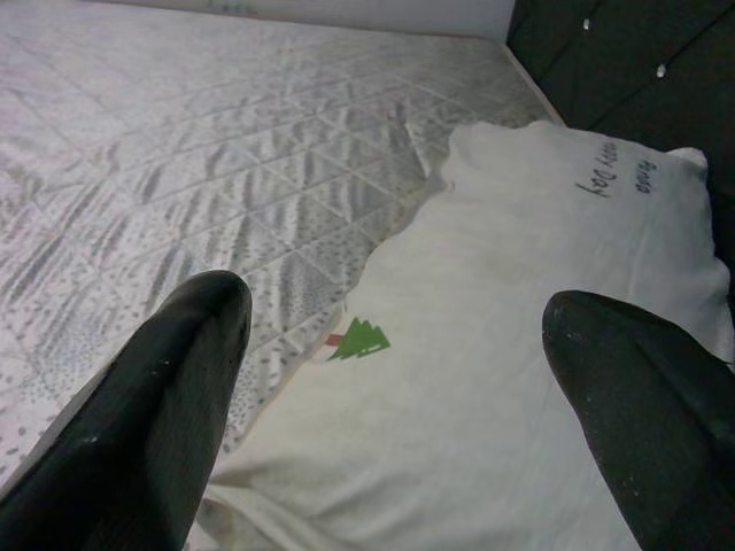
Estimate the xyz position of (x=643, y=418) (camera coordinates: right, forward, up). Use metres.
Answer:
(0.041, 0.071, -0.022)

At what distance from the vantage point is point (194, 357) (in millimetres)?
72

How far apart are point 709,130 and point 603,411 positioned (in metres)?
0.673

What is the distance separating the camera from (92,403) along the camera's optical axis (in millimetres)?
60

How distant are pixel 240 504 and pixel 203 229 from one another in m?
0.370

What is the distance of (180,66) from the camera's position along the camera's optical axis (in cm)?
97.8

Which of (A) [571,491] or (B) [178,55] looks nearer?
(A) [571,491]

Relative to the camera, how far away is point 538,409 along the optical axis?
0.955ft

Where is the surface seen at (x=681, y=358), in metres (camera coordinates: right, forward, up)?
(0.046, 0.069, -0.012)

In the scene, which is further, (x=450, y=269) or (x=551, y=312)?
(x=450, y=269)

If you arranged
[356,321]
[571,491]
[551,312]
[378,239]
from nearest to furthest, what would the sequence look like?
[551,312]
[571,491]
[356,321]
[378,239]

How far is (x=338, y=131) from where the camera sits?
0.840 metres

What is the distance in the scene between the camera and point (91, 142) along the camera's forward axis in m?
0.730

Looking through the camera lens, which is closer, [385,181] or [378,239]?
[378,239]

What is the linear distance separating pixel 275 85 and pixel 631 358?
3.274 feet

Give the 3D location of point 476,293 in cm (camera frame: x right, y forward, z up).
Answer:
(7.9, 35.6, -1.3)

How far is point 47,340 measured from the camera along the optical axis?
46.1 cm

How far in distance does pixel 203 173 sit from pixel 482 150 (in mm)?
405

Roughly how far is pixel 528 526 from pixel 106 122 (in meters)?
0.840

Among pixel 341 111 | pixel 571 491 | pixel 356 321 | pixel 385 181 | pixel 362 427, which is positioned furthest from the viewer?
pixel 341 111

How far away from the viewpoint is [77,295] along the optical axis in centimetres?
50.5

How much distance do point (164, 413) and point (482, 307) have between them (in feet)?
0.992

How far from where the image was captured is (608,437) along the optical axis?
0.081 metres
